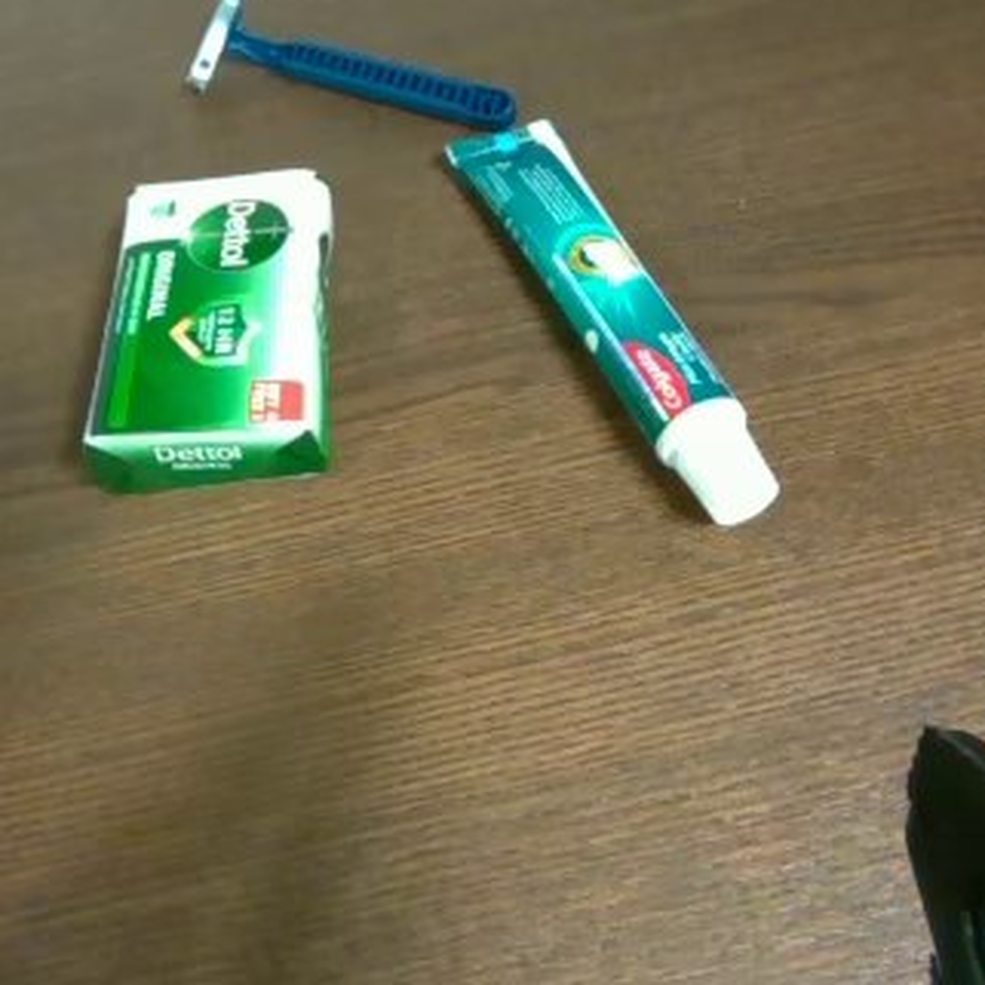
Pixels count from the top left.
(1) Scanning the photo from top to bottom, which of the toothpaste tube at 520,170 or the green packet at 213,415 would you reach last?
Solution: the green packet
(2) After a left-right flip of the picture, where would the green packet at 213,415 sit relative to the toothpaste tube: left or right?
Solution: right
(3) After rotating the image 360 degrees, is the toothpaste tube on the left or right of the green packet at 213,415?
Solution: right
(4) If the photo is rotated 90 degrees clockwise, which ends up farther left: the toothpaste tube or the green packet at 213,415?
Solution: the green packet
